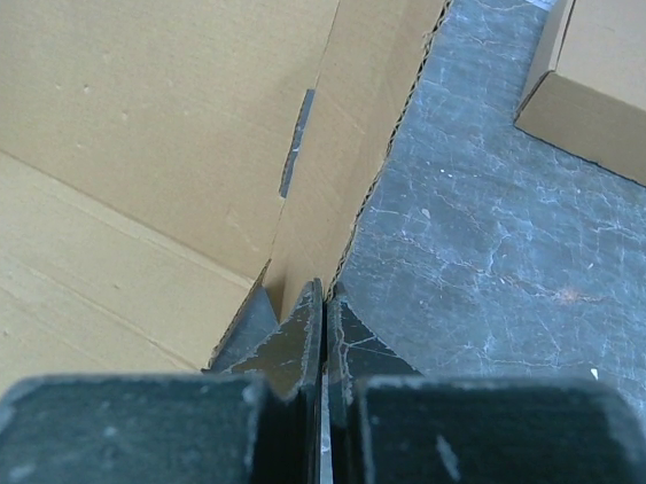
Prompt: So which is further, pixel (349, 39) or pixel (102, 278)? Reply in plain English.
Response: Between pixel (349, 39) and pixel (102, 278), the one lying at greater depth is pixel (102, 278).

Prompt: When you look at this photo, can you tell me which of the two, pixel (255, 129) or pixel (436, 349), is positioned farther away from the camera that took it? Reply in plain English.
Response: Looking at pixel (255, 129) and pixel (436, 349), the one further back is pixel (436, 349).

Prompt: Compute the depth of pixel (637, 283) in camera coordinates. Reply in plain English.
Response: From the viewpoint of this photo, pixel (637, 283) is 340 millimeters away.

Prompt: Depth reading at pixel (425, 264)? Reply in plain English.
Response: In this image, the depth of pixel (425, 264) is roughly 323 millimeters.

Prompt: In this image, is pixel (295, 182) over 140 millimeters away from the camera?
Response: Yes.

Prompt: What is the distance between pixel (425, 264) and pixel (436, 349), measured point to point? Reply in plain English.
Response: The straight-line distance between pixel (425, 264) and pixel (436, 349) is 62 millimeters.

